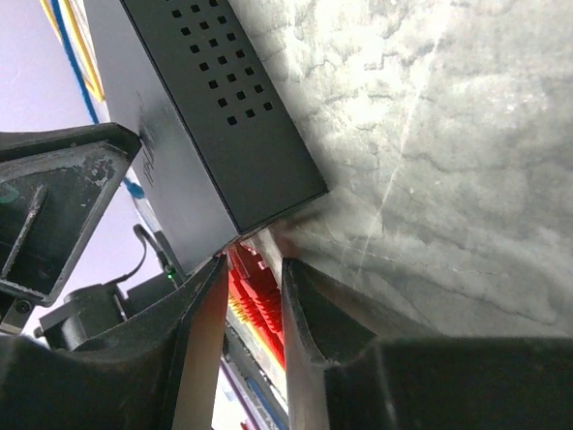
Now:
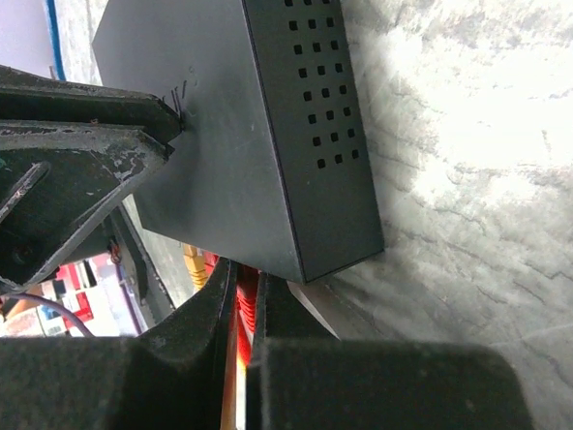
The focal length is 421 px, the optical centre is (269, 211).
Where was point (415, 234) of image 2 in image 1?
[309, 114]
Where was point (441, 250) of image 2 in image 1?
[325, 112]
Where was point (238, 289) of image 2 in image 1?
on the gripper
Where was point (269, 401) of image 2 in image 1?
on the gripper
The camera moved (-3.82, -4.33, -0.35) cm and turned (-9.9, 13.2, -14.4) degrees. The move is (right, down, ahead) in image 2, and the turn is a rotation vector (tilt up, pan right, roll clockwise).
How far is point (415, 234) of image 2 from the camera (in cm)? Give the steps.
Match in image 1: (309, 114)
Lens distortion: small
Without the rotation = (309, 114) rotated by (9.9, -13.2, 14.4) degrees = (246, 36)
Disparity in y = 36 - 234 = -198 px
Pixels from centre = 36 - 211 = -175 px
Depth = (focal length · move down - pixels from centre · move ahead) / disparity = (421 · (-4.33) - (-175) · (-0.35)) / (-198) = (-1822.93 - 61.25) / (-198) = -1884.18 / (-198) = 9.5 cm
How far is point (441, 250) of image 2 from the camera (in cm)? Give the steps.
Match in image 1: (325, 112)
Lens distortion: small
Without the rotation = (325, 112) rotated by (9.9, -13.2, 14.4) degrees = (262, 39)
Disparity in y = 39 - 250 = -211 px
Pixels from centre = 39 - 211 = -172 px
Depth = (focal length · move down - pixels from centre · move ahead) / disparity = (421 · (-4.33) - (-172) · (-0.35)) / (-211) = (-1822.93 - 60.2) / (-211) = -1883.13 / (-211) = 8.9 cm
